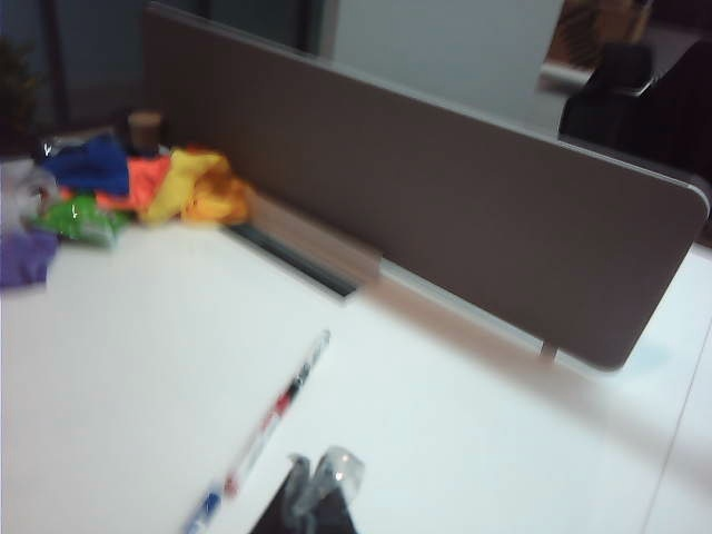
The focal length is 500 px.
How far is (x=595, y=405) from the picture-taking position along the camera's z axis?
0.763 m

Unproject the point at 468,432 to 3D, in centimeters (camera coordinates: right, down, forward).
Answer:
(14.4, 22.5, 68.6)

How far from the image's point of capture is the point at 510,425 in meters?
0.707

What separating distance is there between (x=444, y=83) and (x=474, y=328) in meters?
2.040

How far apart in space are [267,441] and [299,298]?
12.00 inches

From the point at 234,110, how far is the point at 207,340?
0.525 meters

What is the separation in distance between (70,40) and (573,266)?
99.04 inches

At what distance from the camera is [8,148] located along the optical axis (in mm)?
951

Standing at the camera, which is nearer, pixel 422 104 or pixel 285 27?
pixel 422 104

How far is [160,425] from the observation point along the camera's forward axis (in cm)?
62.8

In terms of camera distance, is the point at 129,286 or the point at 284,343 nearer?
the point at 284,343

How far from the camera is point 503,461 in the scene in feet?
2.144

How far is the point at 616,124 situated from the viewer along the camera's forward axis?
1618mm

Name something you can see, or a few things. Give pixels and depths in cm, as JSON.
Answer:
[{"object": "blue marker", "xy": [205, 511], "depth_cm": 53.4}]

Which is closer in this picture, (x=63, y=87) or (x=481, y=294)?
(x=481, y=294)

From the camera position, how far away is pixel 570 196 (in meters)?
0.689

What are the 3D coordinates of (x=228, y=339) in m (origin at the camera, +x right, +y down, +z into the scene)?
(-0.204, 0.114, 0.774)

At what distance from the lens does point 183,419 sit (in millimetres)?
639
